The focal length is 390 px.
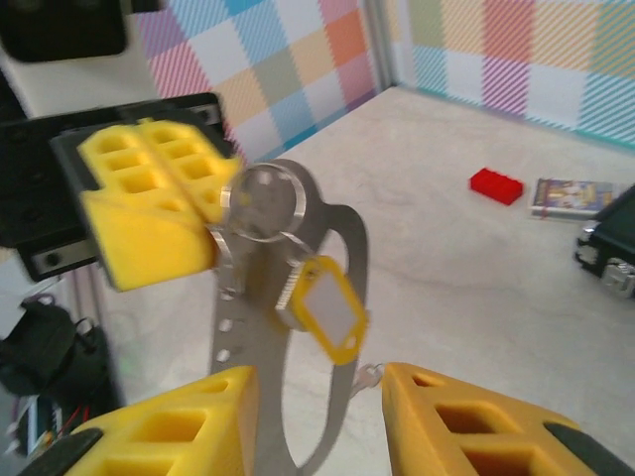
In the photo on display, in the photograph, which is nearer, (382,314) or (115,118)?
(115,118)

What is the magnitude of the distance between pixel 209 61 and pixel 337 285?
690mm

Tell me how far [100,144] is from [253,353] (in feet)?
0.282

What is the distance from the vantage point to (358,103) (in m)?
0.909

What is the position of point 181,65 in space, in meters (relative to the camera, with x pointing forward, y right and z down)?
(0.674, -0.229, -0.302)

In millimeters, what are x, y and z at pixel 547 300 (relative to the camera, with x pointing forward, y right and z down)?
(407, 246, 65)

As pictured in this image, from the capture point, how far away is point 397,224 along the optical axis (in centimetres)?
55.4

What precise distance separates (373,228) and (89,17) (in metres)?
0.463

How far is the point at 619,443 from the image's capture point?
0.307 m

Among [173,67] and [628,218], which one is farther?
[173,67]

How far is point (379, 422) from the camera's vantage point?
374 millimetres

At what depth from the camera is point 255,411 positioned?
0.091 meters

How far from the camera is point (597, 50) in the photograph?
51.1 cm

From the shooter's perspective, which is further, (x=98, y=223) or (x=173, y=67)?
(x=173, y=67)

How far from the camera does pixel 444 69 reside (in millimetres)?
755

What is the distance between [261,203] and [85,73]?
95mm

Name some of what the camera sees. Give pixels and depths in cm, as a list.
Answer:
- yellow-framed tag [327, 309]: 12.0 cm

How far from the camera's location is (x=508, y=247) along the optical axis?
469 millimetres
